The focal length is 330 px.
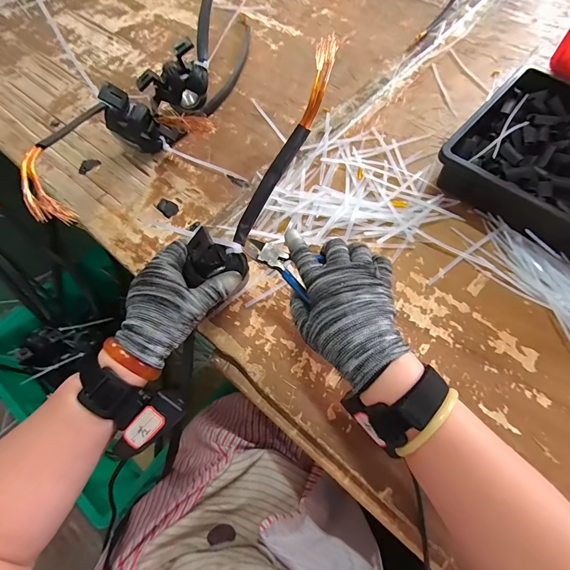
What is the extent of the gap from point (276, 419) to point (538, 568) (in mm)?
231

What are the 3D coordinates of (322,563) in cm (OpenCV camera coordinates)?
(4.3, 32.4, 38.5)

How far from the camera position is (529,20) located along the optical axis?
2.130ft

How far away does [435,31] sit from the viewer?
62.6 centimetres

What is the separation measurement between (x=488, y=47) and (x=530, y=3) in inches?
7.61

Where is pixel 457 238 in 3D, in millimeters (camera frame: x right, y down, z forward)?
(226, -60, 433)

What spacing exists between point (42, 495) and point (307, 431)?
0.772 ft

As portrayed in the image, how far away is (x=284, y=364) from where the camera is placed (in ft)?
1.227

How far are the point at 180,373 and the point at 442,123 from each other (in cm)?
83.4

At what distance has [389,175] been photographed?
1.579 feet

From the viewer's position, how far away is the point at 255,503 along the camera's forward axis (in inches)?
16.13

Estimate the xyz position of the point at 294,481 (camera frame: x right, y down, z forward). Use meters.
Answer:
(0.013, 0.259, 0.437)

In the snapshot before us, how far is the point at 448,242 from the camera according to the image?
43.1 cm

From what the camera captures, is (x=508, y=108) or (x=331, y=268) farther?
(x=508, y=108)

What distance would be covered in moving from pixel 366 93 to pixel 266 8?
0.328m

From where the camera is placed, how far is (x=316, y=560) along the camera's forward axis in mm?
388

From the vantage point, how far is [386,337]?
0.923 feet

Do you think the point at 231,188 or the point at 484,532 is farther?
the point at 231,188

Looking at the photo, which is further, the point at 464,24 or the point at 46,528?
the point at 464,24

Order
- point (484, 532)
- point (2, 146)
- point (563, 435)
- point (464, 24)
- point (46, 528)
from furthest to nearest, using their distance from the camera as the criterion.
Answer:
point (464, 24) > point (2, 146) > point (563, 435) > point (46, 528) > point (484, 532)

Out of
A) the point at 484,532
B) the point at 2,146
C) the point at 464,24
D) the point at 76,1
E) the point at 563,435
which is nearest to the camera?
the point at 484,532

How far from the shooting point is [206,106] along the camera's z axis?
1.743 feet

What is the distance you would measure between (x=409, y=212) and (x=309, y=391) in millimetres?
272
